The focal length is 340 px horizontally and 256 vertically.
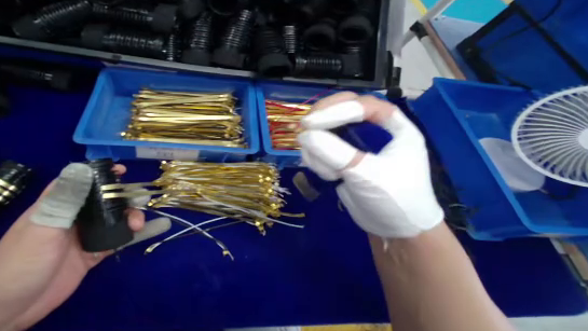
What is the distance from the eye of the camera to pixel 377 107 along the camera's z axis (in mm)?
225

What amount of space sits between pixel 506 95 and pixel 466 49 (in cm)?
19.4

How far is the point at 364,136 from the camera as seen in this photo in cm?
23.4

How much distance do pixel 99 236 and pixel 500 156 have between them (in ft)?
1.839

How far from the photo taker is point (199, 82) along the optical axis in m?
0.420

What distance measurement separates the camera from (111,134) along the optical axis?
1.278ft

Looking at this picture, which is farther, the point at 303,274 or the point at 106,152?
the point at 303,274

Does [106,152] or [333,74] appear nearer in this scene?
[106,152]

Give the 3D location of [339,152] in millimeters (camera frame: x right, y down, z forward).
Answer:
(27, -13, 226)

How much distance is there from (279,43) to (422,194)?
0.279 meters

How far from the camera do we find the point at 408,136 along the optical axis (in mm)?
241

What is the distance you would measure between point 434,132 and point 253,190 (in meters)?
0.325

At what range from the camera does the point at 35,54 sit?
34.0cm

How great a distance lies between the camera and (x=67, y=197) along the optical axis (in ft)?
0.704

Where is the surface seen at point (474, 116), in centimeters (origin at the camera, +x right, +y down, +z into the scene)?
(31.7, -12.3, 66.2)

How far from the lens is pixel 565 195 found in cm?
58.0

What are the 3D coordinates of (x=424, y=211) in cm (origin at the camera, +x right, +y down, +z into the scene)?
(8.3, 3.7, 25.4)

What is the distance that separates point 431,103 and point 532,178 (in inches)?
7.63

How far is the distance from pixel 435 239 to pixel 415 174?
0.211 feet

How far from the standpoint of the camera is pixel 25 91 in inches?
14.61
